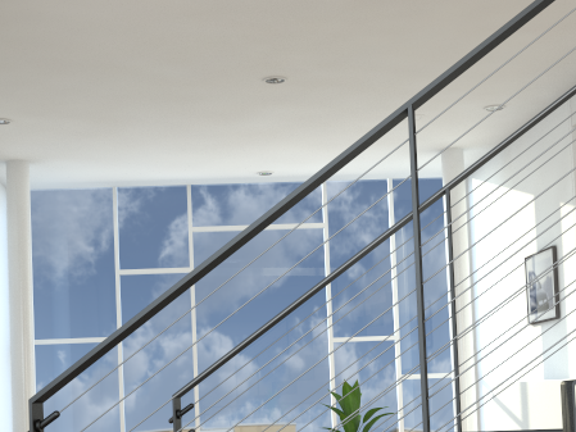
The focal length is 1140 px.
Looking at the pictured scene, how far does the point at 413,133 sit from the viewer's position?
2032 millimetres

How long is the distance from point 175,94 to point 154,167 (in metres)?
1.86

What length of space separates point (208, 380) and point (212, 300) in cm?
59

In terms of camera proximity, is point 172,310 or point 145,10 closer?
point 145,10

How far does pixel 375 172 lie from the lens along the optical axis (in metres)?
8.31

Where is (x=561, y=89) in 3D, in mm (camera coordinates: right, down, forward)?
(1468, -675, 6228)

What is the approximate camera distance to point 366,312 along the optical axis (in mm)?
8450

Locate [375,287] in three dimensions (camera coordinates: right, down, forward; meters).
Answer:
(0.65, 0.54, 8.48)

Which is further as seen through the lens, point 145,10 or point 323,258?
point 323,258

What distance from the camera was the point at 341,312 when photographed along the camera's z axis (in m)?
8.44

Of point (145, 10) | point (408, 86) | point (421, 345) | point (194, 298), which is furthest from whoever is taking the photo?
point (194, 298)

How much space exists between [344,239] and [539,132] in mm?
2149

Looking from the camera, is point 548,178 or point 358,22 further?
point 548,178

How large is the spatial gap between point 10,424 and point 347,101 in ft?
11.6

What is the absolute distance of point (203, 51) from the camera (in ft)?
17.4

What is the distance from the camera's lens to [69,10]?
4684mm

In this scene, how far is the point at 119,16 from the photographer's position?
15.6ft

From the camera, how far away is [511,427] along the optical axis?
20.7 ft

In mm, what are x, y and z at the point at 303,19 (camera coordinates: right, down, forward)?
(65, -823, 4919)

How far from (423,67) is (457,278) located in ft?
7.03

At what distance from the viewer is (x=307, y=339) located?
8.39 metres

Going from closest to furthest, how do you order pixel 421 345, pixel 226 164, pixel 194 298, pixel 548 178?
pixel 421 345 → pixel 548 178 → pixel 226 164 → pixel 194 298

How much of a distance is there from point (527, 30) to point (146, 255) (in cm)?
400
